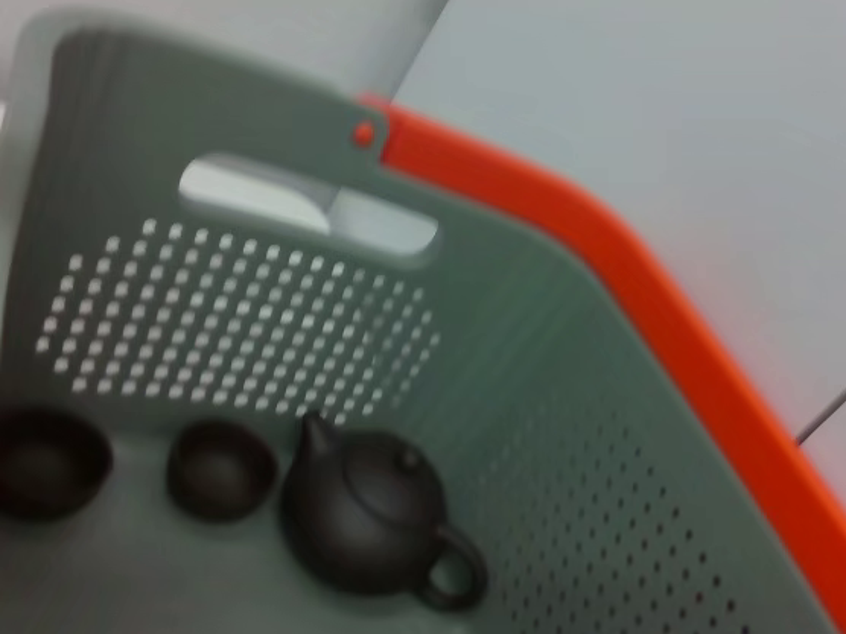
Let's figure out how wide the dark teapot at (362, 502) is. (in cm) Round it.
9 cm.
